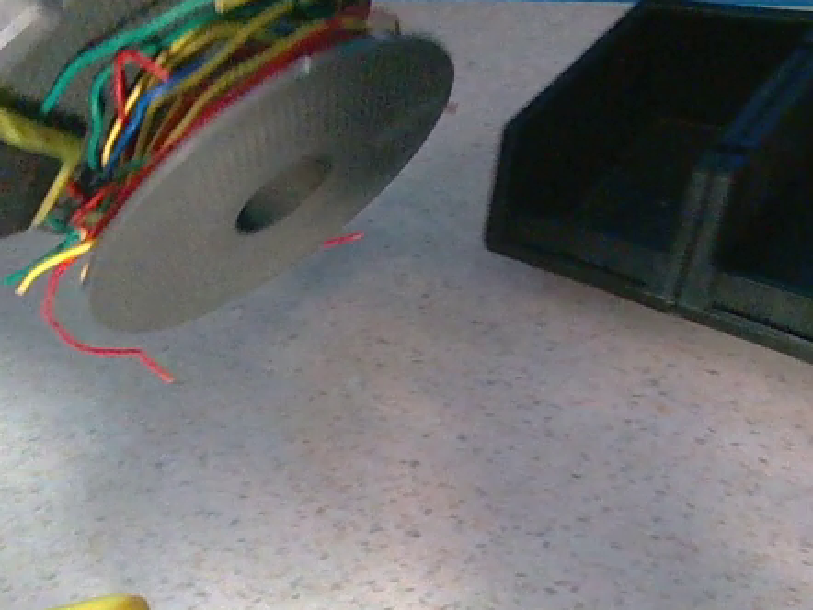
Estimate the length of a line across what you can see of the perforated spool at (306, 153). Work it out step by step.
True span ≈ 18.4 cm
Edge pixels: (91, 312), (444, 53)
Span in pixels = √((444 - 91)² + (312 - 53)²) = 438 px
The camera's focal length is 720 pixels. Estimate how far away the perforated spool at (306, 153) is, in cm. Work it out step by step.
Depth = focal length · true span / span in pixels = 720 · 18.4 / 438 = 30.2 cm
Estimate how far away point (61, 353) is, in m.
0.493
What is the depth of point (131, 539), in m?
0.372
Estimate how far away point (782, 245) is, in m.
0.375
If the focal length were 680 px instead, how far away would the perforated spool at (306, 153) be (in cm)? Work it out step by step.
Depth = focal length · true span / span in pixels = 680 · 18.4 / 438 = 28.6 cm
